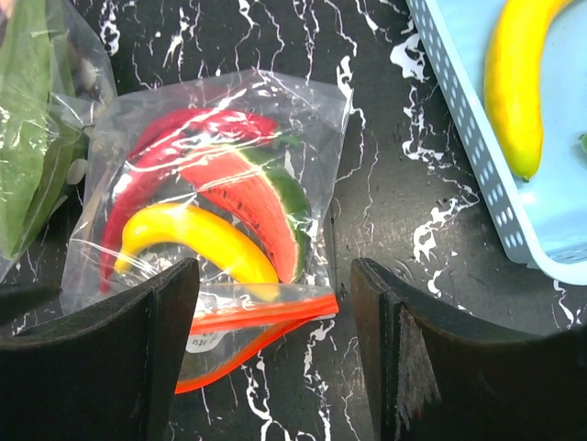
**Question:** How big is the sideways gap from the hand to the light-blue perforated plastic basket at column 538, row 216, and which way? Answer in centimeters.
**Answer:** right: 17.8 cm

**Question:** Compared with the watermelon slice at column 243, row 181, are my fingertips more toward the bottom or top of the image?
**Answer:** bottom

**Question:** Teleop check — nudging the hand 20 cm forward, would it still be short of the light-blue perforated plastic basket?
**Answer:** no

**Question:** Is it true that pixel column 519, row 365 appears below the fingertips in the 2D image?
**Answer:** yes

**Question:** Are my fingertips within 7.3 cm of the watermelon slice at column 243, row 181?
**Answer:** no

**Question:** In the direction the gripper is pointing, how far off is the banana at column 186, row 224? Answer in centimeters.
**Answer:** about 10.6 cm

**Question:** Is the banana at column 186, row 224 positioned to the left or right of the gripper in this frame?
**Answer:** left

